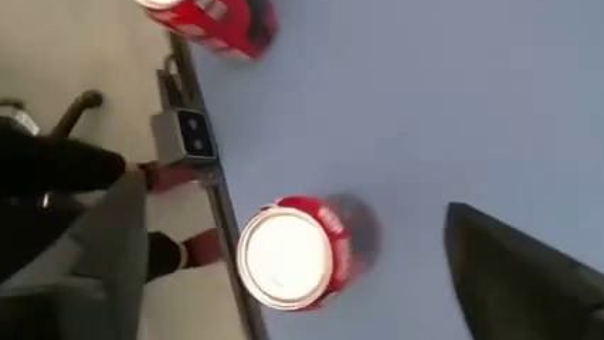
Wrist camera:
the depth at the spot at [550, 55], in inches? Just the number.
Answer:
12.2
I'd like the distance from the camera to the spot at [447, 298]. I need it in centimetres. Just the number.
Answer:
33.0
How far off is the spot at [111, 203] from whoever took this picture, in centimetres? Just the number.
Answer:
8.7
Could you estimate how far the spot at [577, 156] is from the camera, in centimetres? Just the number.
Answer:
30.4
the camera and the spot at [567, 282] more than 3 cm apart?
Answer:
Yes.
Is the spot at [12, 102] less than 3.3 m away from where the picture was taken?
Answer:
Yes.
